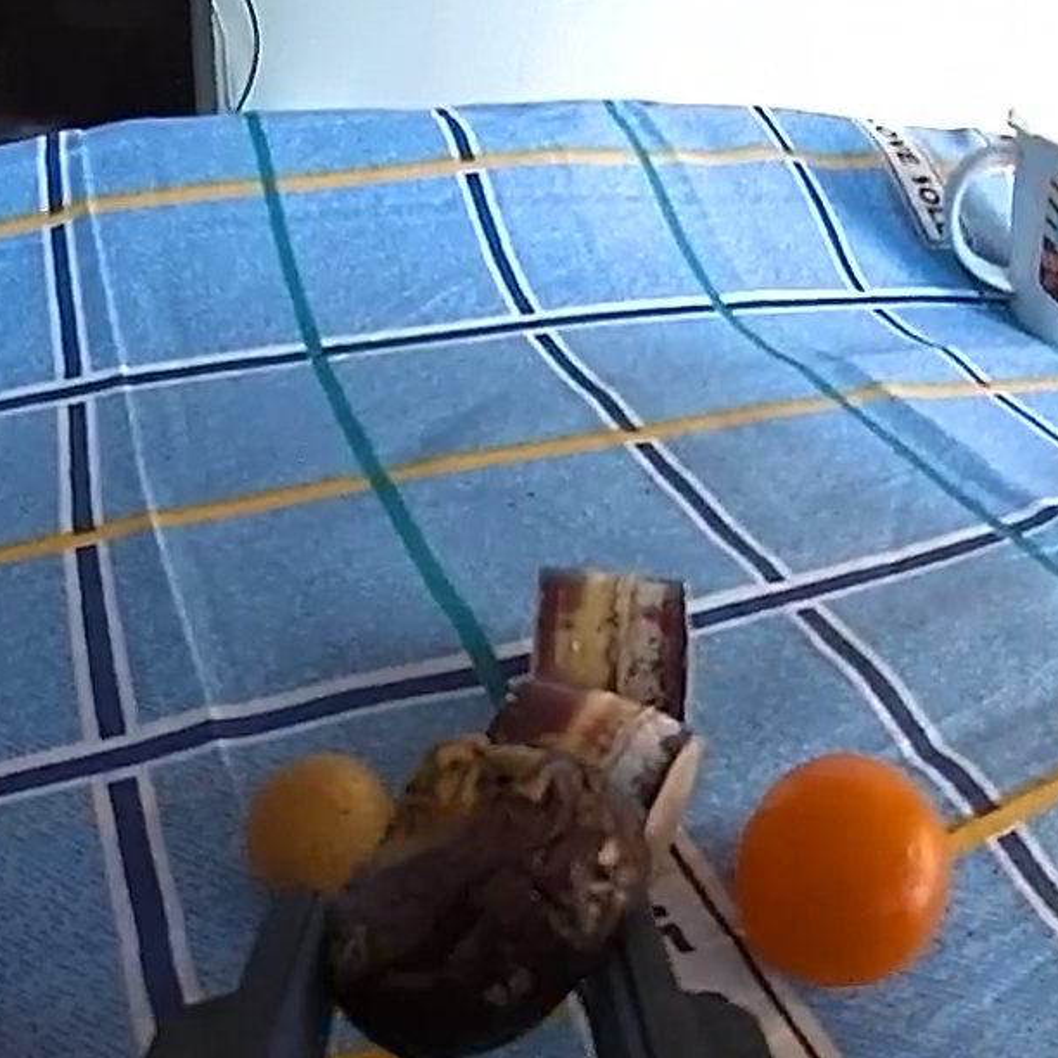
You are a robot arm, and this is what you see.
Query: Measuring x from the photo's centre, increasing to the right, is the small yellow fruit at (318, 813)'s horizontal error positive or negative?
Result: Negative
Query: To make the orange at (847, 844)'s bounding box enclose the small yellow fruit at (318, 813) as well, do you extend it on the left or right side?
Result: Left
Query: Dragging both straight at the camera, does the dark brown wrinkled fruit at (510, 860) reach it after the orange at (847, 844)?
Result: No
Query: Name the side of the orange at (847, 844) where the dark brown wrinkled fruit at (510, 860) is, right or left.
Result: Left
